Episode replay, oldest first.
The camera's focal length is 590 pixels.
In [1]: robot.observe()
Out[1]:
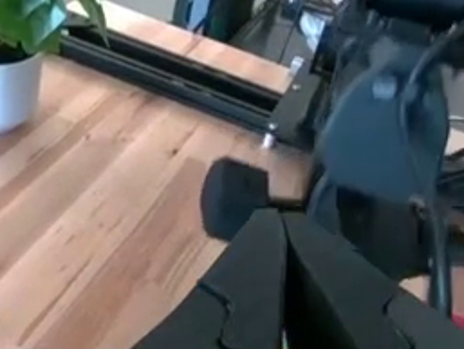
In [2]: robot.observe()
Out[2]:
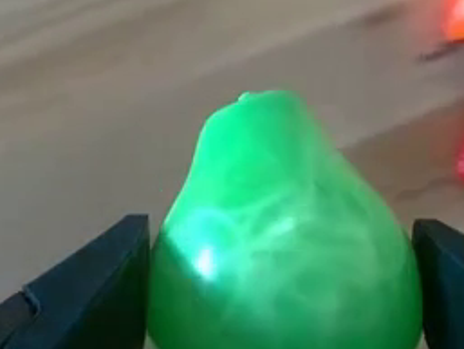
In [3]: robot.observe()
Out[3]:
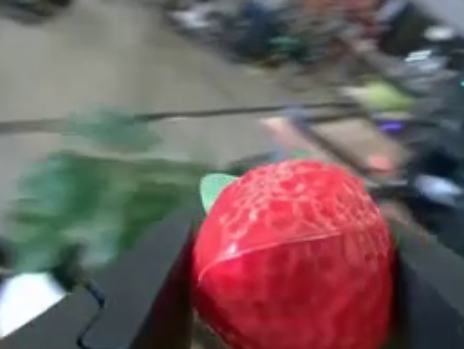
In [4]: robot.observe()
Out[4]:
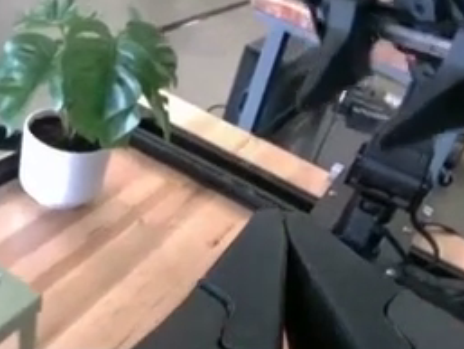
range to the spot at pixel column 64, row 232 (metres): 0.614
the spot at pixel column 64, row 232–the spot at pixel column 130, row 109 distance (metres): 0.174
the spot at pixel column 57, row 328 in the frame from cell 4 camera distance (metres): 0.511
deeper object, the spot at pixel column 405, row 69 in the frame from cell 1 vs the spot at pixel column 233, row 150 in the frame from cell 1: spot at pixel column 233, row 150 in the frame from cell 1
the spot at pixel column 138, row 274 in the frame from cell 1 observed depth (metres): 0.467
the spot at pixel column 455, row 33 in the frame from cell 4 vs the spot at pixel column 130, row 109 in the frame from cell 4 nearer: spot at pixel column 455, row 33 in the frame from cell 4
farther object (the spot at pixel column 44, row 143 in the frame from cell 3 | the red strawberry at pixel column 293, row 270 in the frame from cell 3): spot at pixel column 44, row 143 in the frame from cell 3
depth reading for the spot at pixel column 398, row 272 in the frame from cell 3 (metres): 0.087
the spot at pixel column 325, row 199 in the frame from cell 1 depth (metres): 0.375
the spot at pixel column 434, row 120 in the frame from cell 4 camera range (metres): 0.318
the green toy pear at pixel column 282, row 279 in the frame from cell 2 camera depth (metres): 0.087
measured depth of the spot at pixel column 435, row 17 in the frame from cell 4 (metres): 0.341
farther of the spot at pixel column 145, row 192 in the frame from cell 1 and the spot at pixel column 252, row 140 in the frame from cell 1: spot at pixel column 252, row 140 in the frame from cell 1
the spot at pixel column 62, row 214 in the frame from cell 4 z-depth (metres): 0.638
